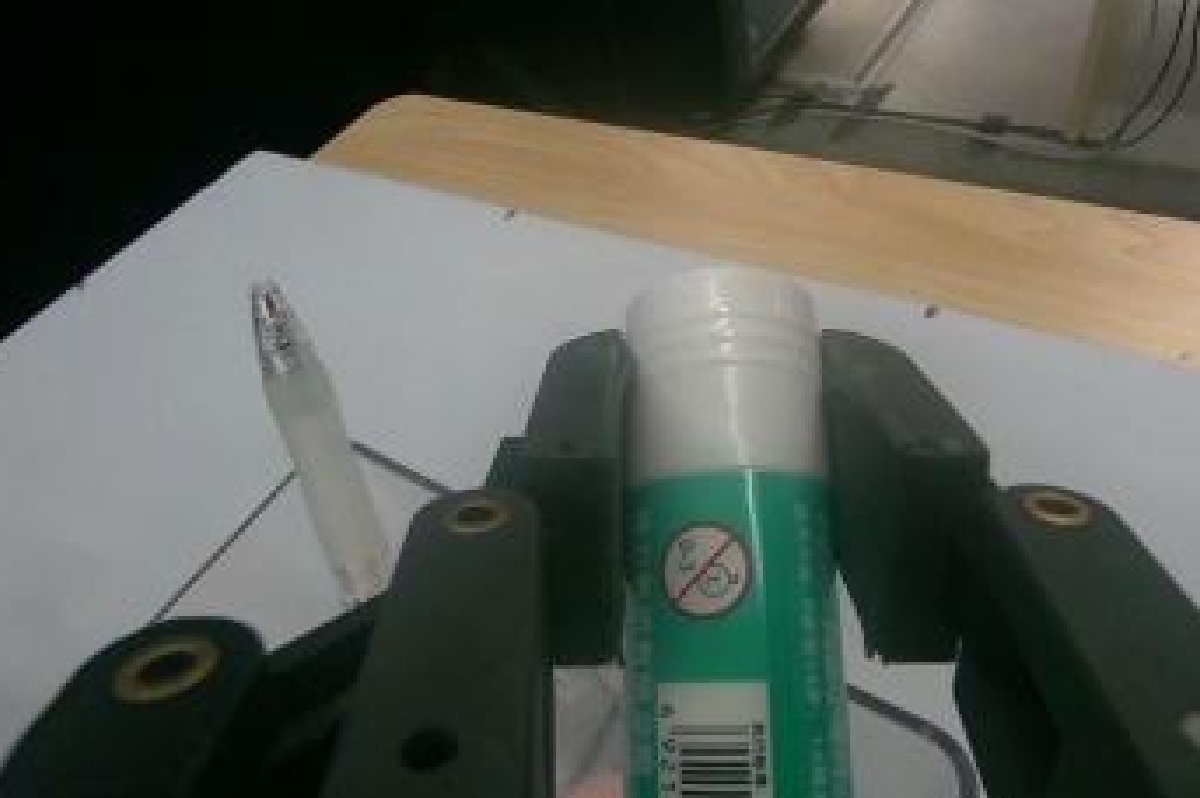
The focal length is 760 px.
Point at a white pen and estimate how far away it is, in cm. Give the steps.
Position in the image: (295, 376)
Opposite edges: (289, 450), (345, 429)
Size in the image = √((345 - 289)² + (450 - 429)²) = 60 px
True size ≈ 1.0 cm
Depth = focal length × true size / size in the image = 760 × 1.0 / 60 = 12.7 cm
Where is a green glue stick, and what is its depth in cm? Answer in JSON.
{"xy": [725, 565], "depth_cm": 8.4}
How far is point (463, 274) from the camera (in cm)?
34.3
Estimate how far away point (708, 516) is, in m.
0.086
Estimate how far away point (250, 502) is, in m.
0.281
